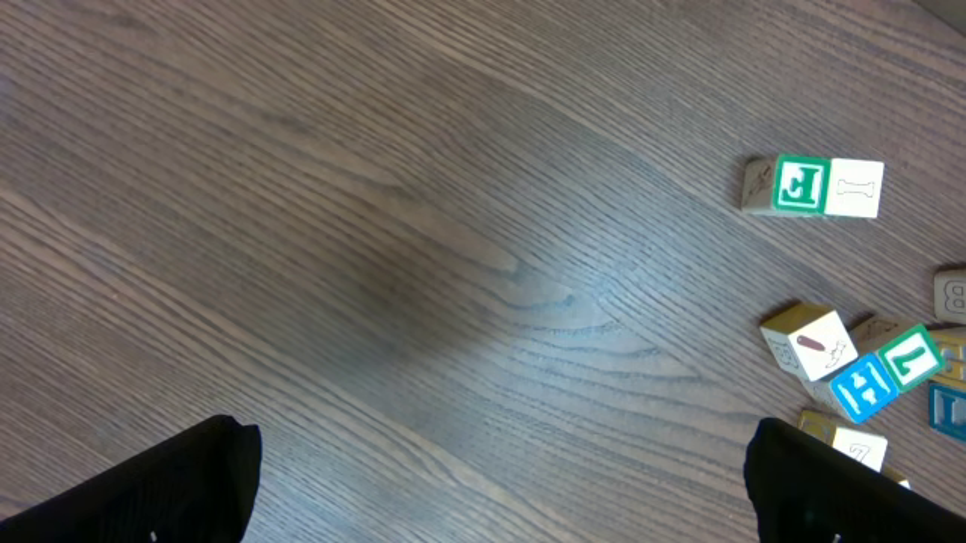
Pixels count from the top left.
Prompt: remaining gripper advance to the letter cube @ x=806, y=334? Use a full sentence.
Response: Depth-wise, along the approach, the letter cube @ x=806, y=334 lies in front of the fingers by 15.7 cm.

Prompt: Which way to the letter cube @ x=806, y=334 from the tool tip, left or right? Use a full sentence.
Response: In this image, the letter cube @ x=806, y=334 sits on the gripper's right.

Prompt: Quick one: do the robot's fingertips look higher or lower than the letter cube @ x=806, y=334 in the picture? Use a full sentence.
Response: In the picture, the robot's fingertips appear lower than the letter cube @ x=806, y=334.

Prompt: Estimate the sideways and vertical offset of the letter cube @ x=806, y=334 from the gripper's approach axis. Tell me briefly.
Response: It's 17.9 cm right and 7.7 cm down.

